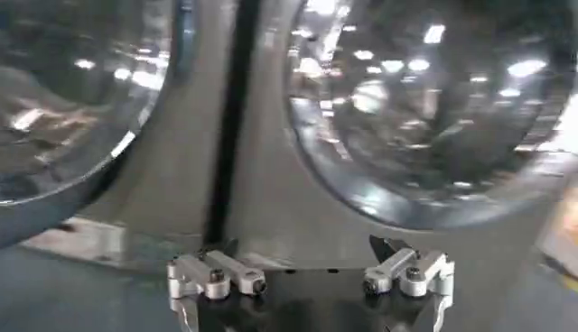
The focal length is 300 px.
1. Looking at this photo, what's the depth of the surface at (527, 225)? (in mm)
about 599 millimeters
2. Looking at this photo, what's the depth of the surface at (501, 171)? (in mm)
about 510 millimeters
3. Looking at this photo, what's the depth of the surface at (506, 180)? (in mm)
about 497 millimeters
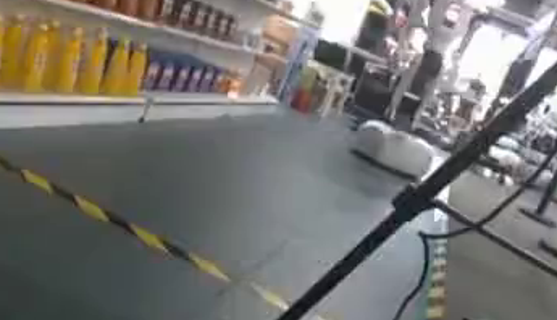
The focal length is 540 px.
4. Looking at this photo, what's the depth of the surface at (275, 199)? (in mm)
about 2241 millimeters
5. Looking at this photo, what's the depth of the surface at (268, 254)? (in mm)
about 1613 millimeters
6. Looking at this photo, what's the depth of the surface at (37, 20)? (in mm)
about 2067 millimeters
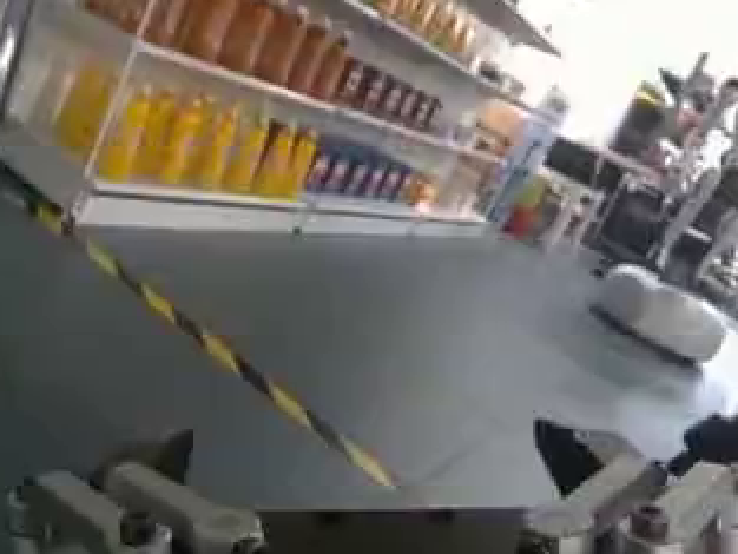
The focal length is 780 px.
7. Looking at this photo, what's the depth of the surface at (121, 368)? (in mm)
about 1278 millimeters
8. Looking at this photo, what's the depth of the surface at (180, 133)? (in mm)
about 2044 millimeters
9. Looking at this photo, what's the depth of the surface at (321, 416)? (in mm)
about 1475 millimeters
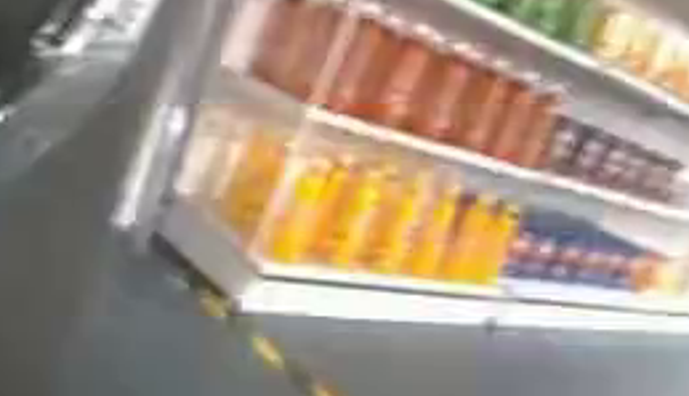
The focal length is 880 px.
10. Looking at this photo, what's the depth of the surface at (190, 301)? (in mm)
about 1800 millimeters
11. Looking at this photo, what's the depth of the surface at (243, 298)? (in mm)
about 1910 millimeters
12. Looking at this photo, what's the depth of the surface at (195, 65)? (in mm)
about 1985 millimeters
